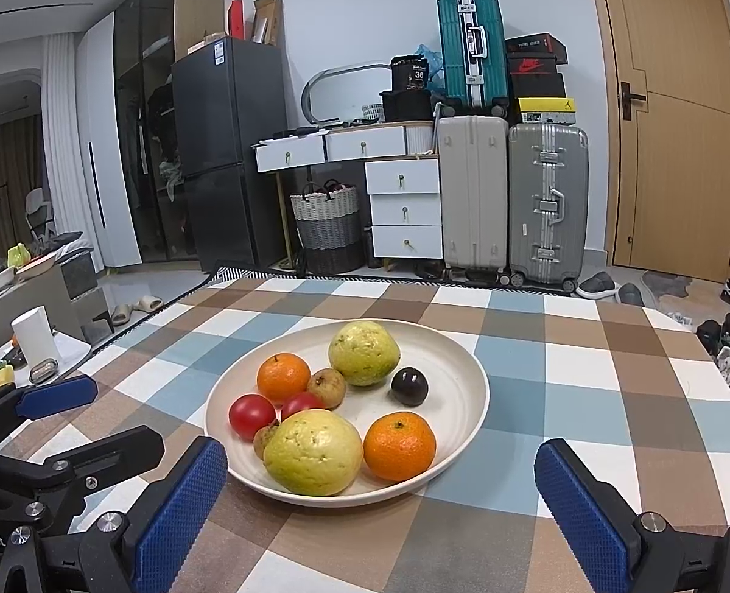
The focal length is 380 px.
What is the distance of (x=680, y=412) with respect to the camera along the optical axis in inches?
8.01

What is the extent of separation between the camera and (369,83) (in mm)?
2172

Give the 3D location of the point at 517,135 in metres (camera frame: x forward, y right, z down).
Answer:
(1.500, 0.679, -0.756)

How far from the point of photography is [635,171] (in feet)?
5.863

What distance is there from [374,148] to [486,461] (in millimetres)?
1809

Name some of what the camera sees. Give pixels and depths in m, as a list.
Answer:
- white plate (460, 357): 0.278 m

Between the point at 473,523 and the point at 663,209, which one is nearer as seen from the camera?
the point at 473,523

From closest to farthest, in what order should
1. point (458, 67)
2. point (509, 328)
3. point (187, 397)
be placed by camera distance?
point (187, 397)
point (509, 328)
point (458, 67)

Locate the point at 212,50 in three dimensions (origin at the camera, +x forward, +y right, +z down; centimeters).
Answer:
(188.5, -98.7, -161.5)

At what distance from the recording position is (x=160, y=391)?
31.3 centimetres

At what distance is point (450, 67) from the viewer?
1.549 meters

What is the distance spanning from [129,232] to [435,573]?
3.787 meters

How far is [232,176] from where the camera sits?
2.201 m

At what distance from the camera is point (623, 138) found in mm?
1745

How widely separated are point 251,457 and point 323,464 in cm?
7.9

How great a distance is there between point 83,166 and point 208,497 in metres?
4.350

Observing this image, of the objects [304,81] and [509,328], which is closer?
[509,328]

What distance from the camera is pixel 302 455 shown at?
0.556ft
